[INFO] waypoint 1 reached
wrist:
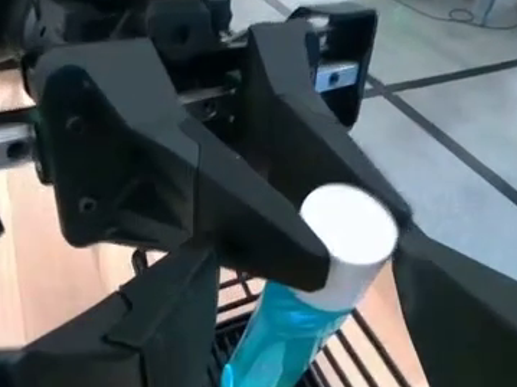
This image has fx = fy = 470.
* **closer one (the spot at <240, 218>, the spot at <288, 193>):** spot at <240, 218>
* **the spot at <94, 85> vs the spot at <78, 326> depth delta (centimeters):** 5.1
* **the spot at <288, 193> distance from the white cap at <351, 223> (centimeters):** 4.1
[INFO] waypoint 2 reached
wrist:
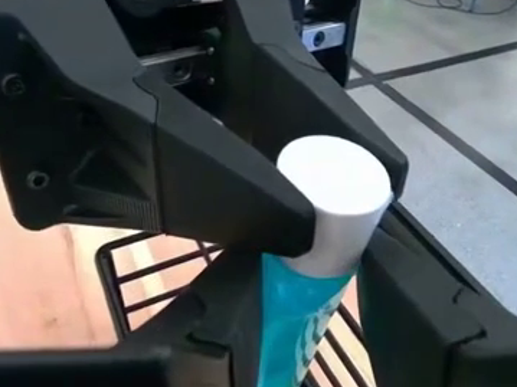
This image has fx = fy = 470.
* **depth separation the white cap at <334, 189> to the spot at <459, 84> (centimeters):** 209.8
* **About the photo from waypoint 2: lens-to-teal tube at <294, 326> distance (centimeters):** 10.3
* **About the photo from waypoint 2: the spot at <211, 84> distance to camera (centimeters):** 15.4
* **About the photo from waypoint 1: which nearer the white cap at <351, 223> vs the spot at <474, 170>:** white cap at <351, 223>
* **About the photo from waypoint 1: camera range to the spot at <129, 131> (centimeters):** 11.4
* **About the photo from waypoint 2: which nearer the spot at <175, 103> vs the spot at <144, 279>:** spot at <175, 103>
